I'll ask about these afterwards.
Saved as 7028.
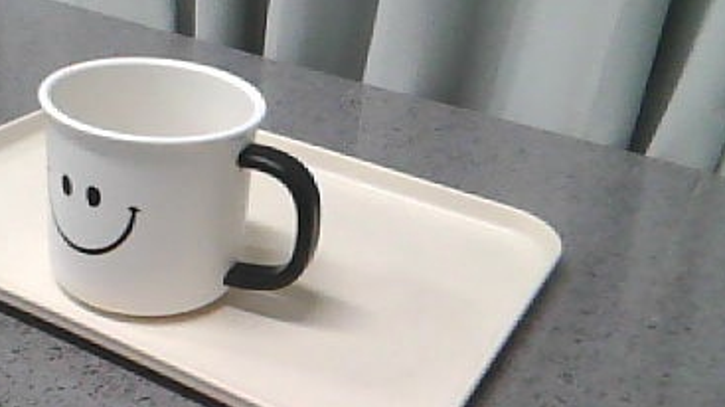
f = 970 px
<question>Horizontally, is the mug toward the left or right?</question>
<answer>left</answer>
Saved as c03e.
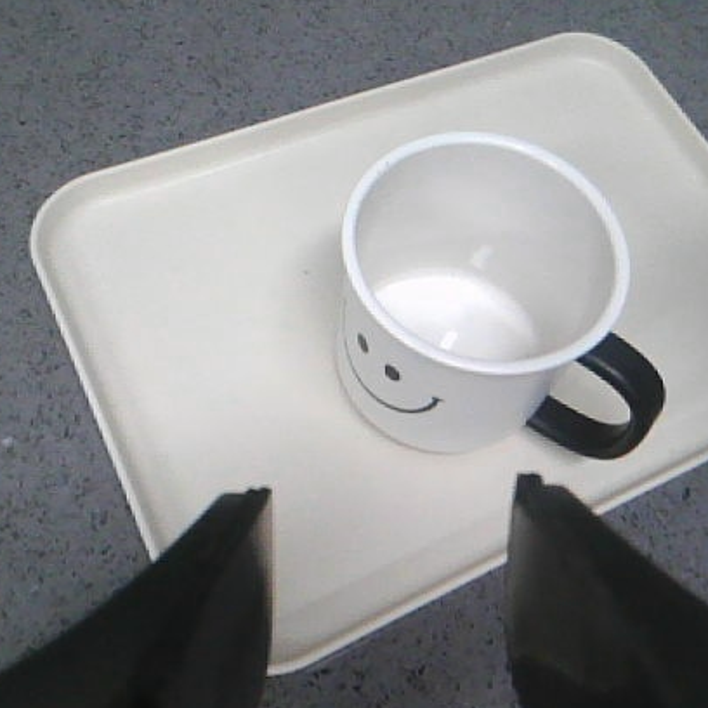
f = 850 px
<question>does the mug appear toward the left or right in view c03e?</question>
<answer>right</answer>
